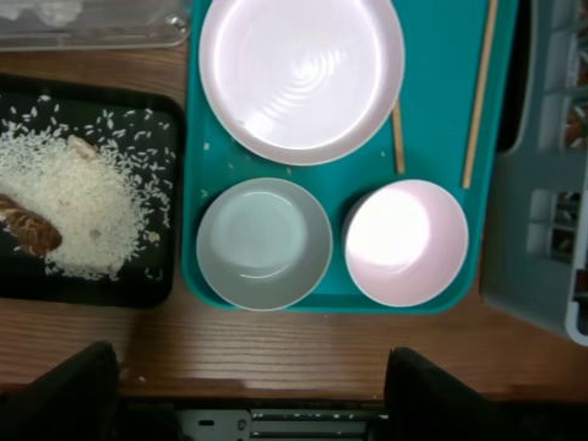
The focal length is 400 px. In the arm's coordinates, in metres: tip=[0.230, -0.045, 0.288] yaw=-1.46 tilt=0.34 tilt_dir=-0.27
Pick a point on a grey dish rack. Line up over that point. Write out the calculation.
Grey dish rack: at (564, 281)
Going straight down, the gripper lands at: (213, 217)
Gap right in the picture ≈ 0.292 m
Gap up in the picture ≈ -0.049 m
Picture right, in the arm's axes = (cos(yaw), sin(yaw)) = (cos(-1.46), sin(-1.46)) = (0.111, -0.994)
Picture up, in the arm's axes = (-sin(yaw), cos(yaw)) = (0.994, 0.111)
Move = gap right × picture right + gap up × picture up = 0.292 × (0.111, -0.994) + (-0.049) × (0.994, 0.111) = (-0.016, -0.296) m
Target = tip + move = (0.230, -0.045) + (-0.016, -0.296) = (0.214, -0.341) m
Distance to move = √((-0.016)² + (-0.296)²) = 0.296 m
Lined up before the move (within 0.02 m)? 0.296 ≥ 0.02, so no
